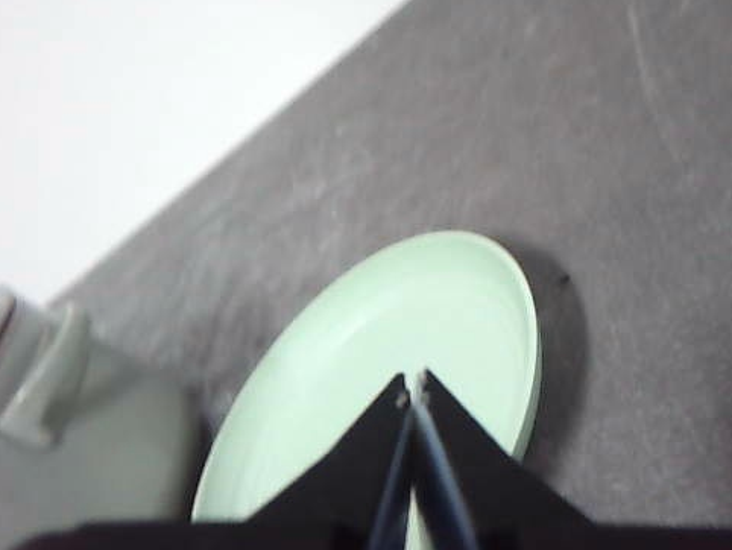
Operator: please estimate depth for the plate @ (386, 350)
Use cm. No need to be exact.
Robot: 35 cm.
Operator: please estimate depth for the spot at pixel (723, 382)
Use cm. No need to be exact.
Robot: 22 cm.
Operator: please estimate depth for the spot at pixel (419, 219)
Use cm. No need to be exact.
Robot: 43 cm.
